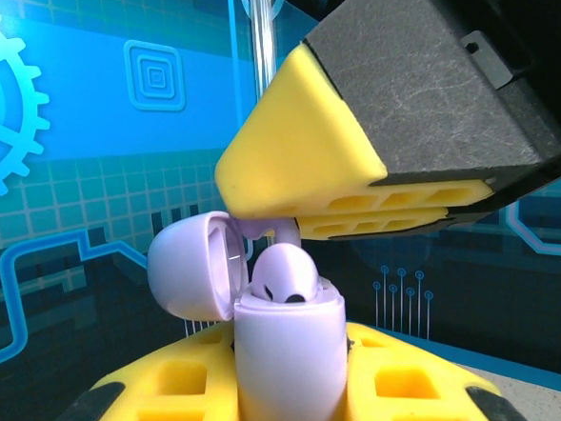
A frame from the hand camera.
- how far away is the spot at pixel (53, 58) from the spot at pixel (412, 314)
Measure in meters. A rough figure will do.
- Estimated: 0.77 m.
- how far away is the spot at pixel (533, 87) from the spot at pixel (236, 408)
Measure in meters. A rough figure will do.
- Estimated: 0.09 m.
- how far away is the spot at pixel (198, 349) from the spot at pixel (461, 243)
Measure in meters. A rough figure will do.
- Estimated: 0.69 m.
